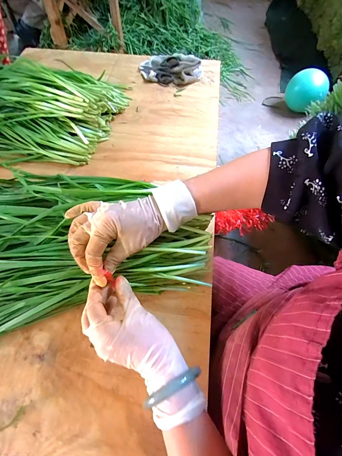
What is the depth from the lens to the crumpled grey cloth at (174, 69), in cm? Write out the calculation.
Edge pixels: (139, 70), (202, 70)
True size across the view: about 17.2 cm
Size in pixels = 202 - 139 = 63 px
Focal length: about 240 px
Distance = focal length * true size / size in pixels = 240 * 17.2 / 63 = 65.5 cm
